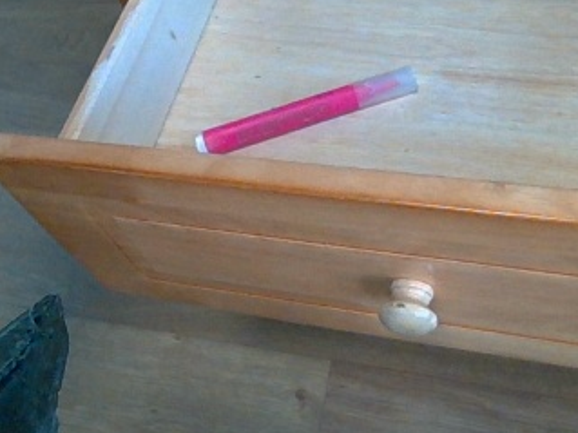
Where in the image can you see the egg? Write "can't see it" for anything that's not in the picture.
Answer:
can't see it
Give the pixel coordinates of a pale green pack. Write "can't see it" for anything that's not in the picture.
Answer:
can't see it
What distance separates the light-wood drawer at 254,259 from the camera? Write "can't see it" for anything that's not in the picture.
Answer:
around 332 millimeters
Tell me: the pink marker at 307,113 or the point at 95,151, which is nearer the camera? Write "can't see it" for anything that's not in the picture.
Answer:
the point at 95,151
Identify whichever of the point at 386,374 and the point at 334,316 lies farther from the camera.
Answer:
the point at 386,374
